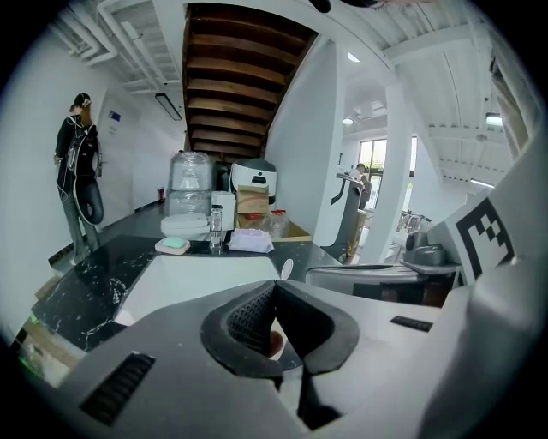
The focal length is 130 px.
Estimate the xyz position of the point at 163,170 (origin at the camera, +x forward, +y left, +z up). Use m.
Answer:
(2.922, 3.149, 1.345)

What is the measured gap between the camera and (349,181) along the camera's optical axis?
1.322 metres

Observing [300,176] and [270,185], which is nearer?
[300,176]

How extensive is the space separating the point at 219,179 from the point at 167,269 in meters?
2.080

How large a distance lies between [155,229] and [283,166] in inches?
91.43

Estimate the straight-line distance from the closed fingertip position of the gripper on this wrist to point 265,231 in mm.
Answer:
1200

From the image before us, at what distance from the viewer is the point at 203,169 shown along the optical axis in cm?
131.9

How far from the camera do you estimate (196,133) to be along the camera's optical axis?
5.717 ft

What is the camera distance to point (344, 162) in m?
6.102

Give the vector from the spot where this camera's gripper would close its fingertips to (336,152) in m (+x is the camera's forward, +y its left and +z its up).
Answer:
(0.772, -0.471, 0.556)

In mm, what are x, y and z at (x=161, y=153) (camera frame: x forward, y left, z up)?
(2536, 2944, 1678)

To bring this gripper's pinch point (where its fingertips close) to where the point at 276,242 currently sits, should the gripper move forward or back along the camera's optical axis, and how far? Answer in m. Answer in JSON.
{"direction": "forward", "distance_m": 0.538}

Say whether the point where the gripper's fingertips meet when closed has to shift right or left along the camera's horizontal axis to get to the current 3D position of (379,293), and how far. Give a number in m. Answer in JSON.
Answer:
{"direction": "right", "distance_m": 0.075}

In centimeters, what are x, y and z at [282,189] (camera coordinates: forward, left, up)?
(161.0, -10.3, 35.6)

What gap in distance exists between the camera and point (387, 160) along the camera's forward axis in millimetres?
1117

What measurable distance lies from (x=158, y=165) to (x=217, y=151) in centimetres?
205.5

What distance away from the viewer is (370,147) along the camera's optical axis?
519.3 cm

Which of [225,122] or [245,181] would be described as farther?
[225,122]

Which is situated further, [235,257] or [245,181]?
[245,181]

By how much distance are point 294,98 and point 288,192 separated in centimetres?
133.5

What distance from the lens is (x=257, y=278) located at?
1.288ft

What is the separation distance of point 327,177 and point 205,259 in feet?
3.071

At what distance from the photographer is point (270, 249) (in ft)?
1.728

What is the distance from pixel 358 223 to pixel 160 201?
4922mm

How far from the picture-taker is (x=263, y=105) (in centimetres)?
149.9

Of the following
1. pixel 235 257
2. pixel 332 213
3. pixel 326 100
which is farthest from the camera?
pixel 332 213

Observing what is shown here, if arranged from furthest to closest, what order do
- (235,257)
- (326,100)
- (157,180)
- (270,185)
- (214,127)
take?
(157,180) → (214,127) → (270,185) → (326,100) → (235,257)
